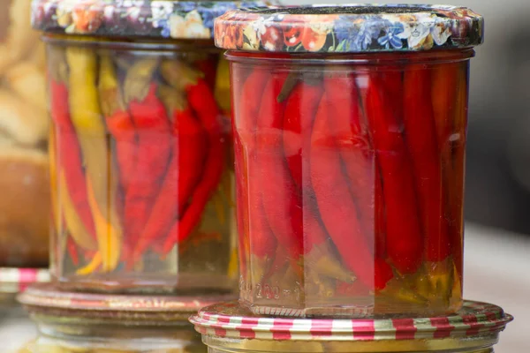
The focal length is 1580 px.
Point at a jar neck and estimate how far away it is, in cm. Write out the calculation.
Location: (352, 57)
Opposite edges: (227, 57), (473, 56)
Size in the image = √((473 − 227)² + (57 − 56)²) = 246 px
Physical size ≈ 6.6 cm
Distance from the camera = focal length × physical size ÷ size in the image = 1580 × 6.6 ÷ 246 = 42.4 cm
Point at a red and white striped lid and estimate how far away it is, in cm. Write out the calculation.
Location: (349, 330)
Opposite edges: (195, 325), (511, 319)
Size in the image = √((511 − 195)² + (325 − 319)²) = 316 px
Physical size ≈ 8.6 cm
Distance from the camera = focal length × physical size ÷ size in the image = 1580 × 8.6 ÷ 316 = 43.0 cm
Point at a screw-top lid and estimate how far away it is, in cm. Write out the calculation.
Location: (350, 28)
Opposite edges: (215, 31), (482, 26)
Size in the image = √((482 − 215)² + (31 − 26)²) = 267 px
Physical size ≈ 7.1 cm
Distance from the camera = focal length × physical size ÷ size in the image = 1580 × 7.1 ÷ 267 = 42.0 cm
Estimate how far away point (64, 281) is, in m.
0.514
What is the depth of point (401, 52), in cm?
41.9
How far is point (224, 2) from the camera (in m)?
0.499
